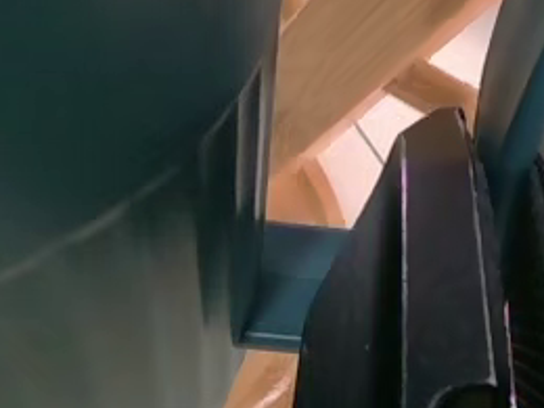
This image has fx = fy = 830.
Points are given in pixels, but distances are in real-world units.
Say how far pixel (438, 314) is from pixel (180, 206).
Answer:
1 inch or so.
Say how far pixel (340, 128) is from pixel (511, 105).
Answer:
5 inches or so.
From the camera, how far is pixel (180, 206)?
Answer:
3 inches or so.
